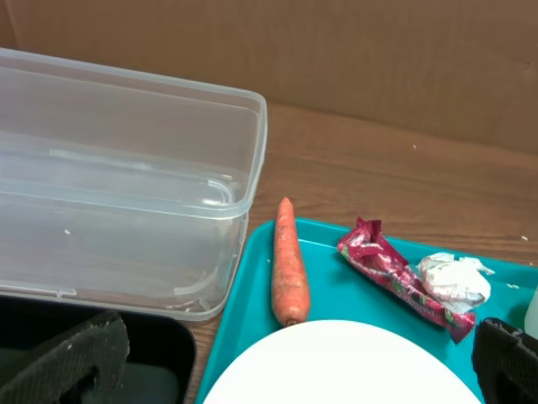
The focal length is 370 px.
- the plate at 334,365 sideways correction (inches; use signs: + is right): 0.9
- the plate at 334,365 along-axis distance ahead of gripper (inches): 3.9
- end effector approach offset of the carrot at 289,264 (inches): 6.5
- sideways move to the carrot at 289,264 (inches; positive means right): -0.4
